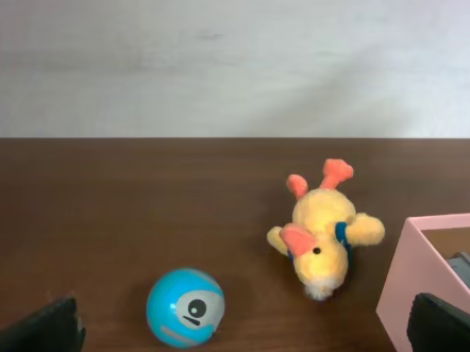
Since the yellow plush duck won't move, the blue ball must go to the right in the image to meet it.
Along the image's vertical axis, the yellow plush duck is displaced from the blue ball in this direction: up.
